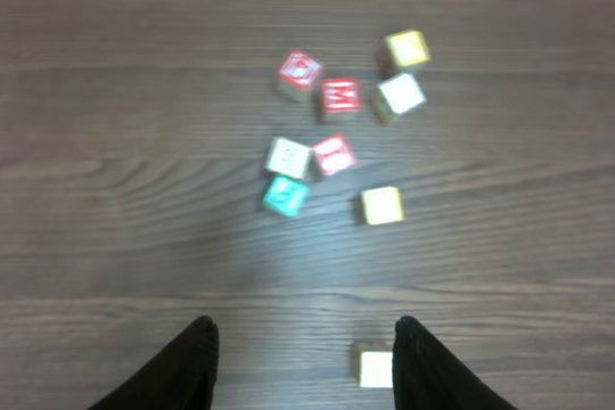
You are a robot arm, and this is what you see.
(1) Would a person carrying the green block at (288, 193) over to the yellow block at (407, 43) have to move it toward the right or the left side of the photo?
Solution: right
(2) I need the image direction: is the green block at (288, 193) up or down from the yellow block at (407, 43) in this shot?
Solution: down
